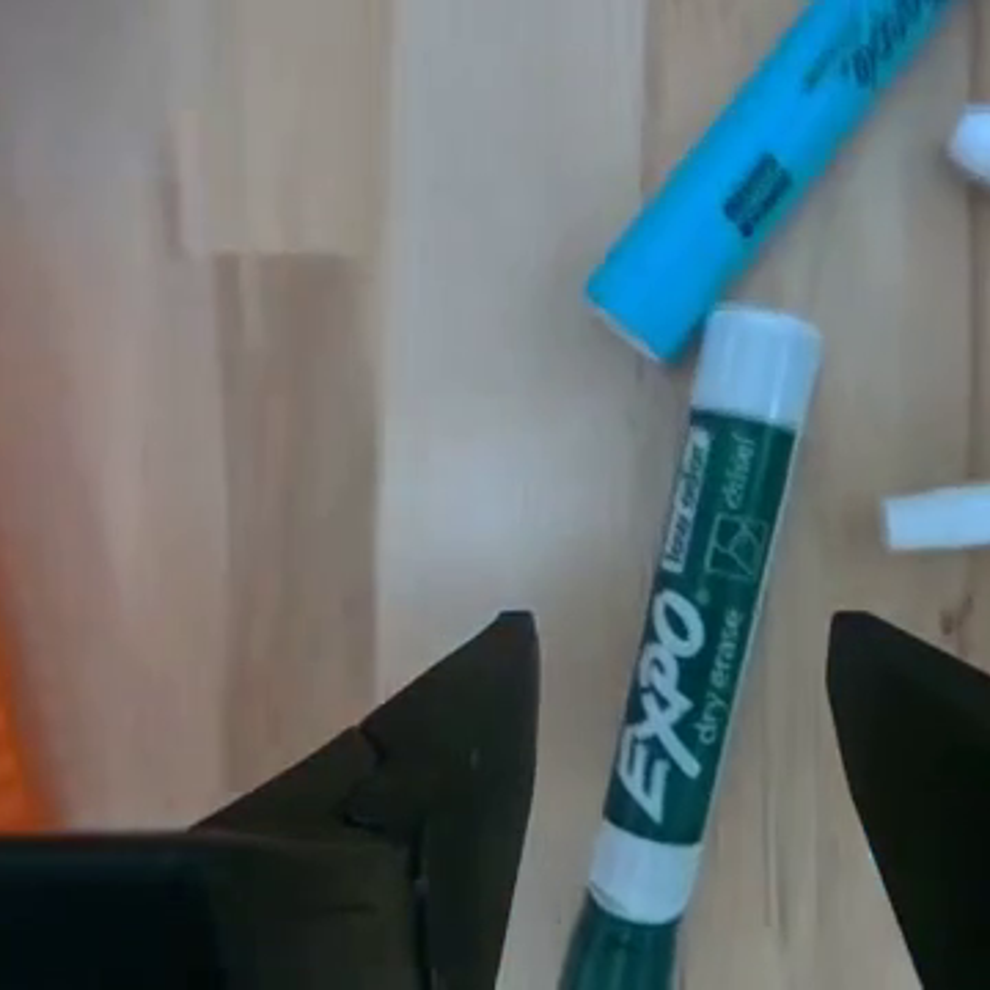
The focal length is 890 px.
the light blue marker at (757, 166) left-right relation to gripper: right
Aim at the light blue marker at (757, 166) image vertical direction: up
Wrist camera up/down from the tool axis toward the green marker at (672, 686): down
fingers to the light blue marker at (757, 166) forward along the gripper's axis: 4 centimeters
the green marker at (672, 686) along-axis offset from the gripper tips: 2 centimeters
